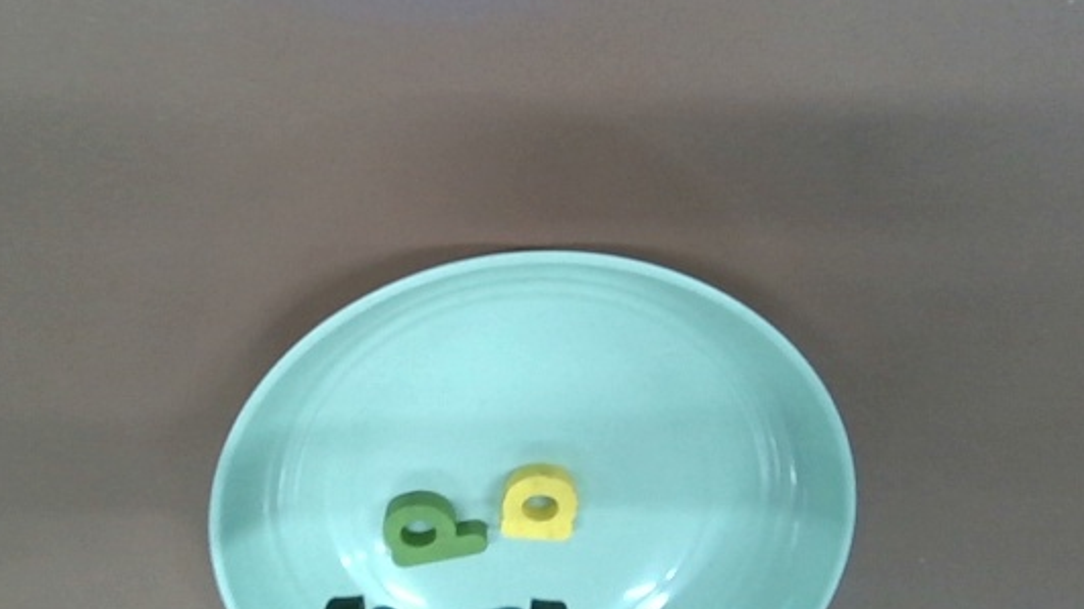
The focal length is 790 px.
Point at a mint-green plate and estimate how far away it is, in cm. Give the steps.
Location: (604, 367)
Endpoints: (232, 431), (852, 526)
Size in the image = √((852 − 232)² + (526 − 431)²) = 627 px
Real size ≈ 18.9 cm
Distance from the camera = focal length × real size ÷ size in the image = 790 × 18.9 ÷ 627 = 23.8 cm
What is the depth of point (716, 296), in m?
0.208
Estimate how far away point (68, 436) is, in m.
0.249
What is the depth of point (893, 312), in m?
0.244
